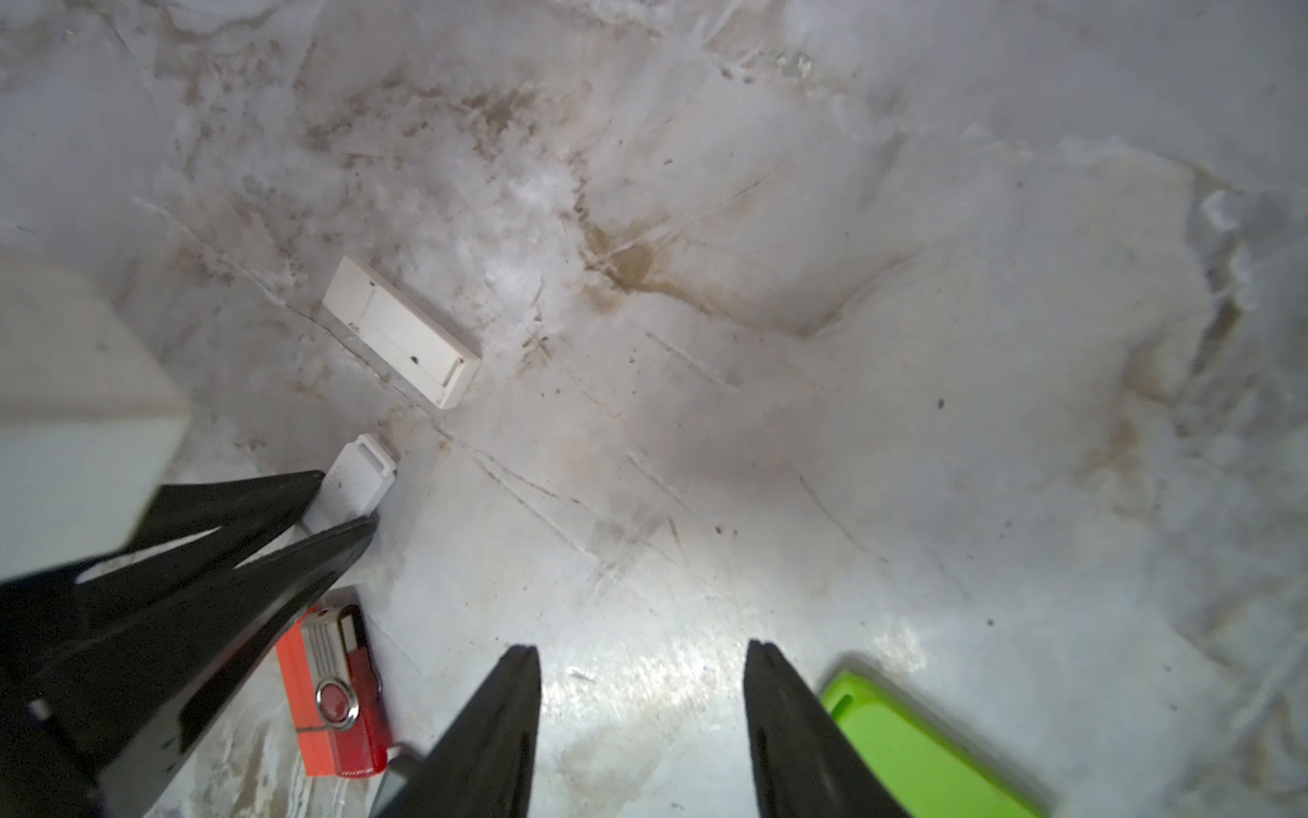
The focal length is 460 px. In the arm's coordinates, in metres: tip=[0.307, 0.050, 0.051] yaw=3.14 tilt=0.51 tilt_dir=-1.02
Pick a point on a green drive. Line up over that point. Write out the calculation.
Green drive: at (920, 751)
Where the gripper would land: (686, 587)
Offset right in the image ≈ 0.060 m
Offset up in the image ≈ -0.029 m
Image right, in the arm's axes = (cos(yaw), sin(yaw)) = (cos(3.14), sin(3.14)) = (-1.000, 0.002)
Image up, in the arm's axes = (-sin(yaw), cos(yaw)) = (-0.002, -1.000)
Move = offset right × image right + offset up × image up = 0.060 × (-1.000, 0.002) + (-0.029) × (-0.002, -1.000) = (-0.060, 0.029) m
Goal = tip + move = (0.307, 0.050) + (-0.060, 0.029) = (0.247, 0.079) m
Distance to move = √((-0.060)² + 0.029²) = 0.067 m
Already lined up (within 0.02 m)? 0.067 ≥ 0.02, so no
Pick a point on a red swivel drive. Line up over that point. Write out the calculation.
Red swivel drive: at (332, 701)
Where the gripper would land: (686, 587)
Offset right in the image ≈ -0.121 m
Offset up in the image ≈ -0.047 m
Image right, in the arm's axes = (cos(yaw), sin(yaw)) = (cos(3.14), sin(3.14)) = (-1.000, 0.002)
Image up, in the arm's axes = (-sin(yaw), cos(yaw)) = (-0.002, -1.000)
Move = offset right × image right + offset up × image up = -0.121 × (-1.000, 0.002) + (-0.047) × (-0.002, -1.000) = (0.121, 0.047) m
Goal = tip + move = (0.307, 0.050) + (0.121, 0.047) = (0.428, 0.097) m
Distance to move = √(0.121² + 0.047²) = 0.130 m
Already lined up (within 0.02 m)? 0.130 ≥ 0.02, so no
